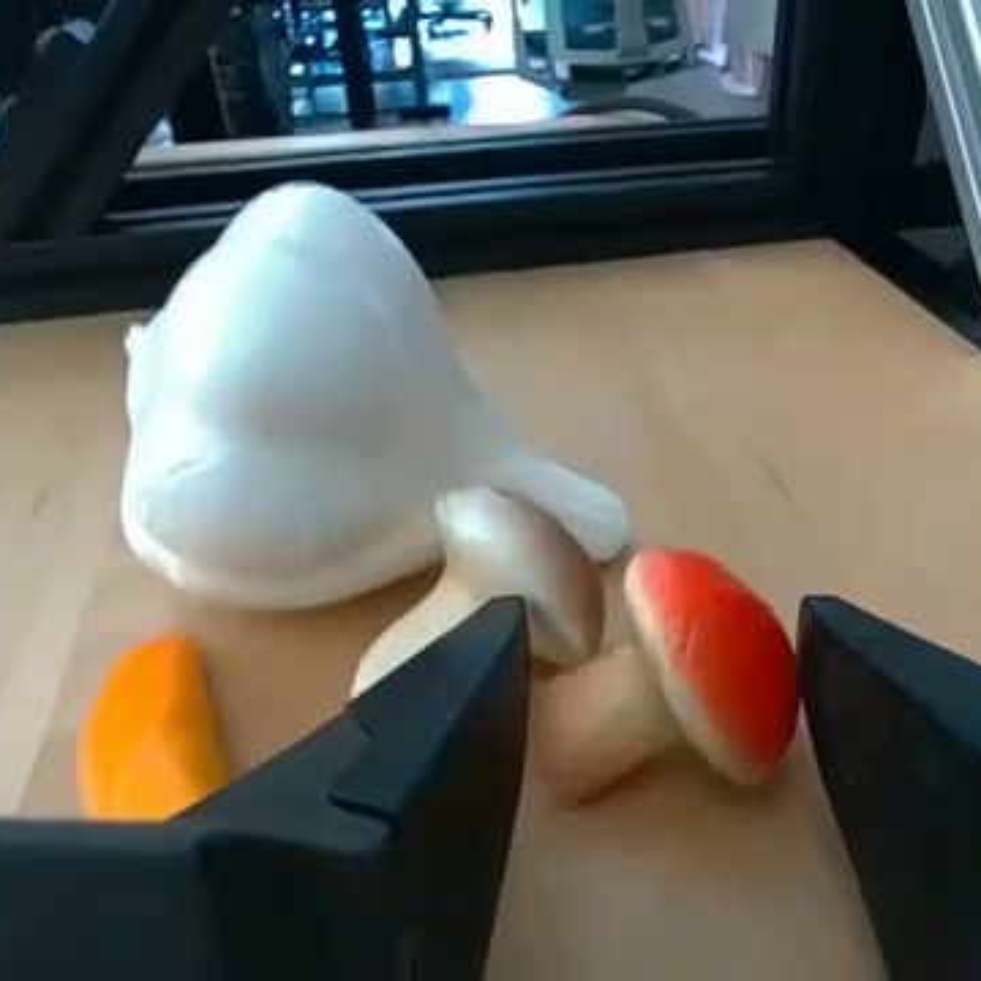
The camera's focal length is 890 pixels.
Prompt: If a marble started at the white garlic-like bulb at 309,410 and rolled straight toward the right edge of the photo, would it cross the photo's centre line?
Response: Yes

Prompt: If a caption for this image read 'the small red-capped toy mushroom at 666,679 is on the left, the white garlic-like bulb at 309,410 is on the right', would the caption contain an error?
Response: Yes

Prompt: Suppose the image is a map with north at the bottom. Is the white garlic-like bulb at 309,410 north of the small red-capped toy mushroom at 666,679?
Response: No

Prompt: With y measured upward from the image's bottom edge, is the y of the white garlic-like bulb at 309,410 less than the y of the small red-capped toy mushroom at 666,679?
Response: No

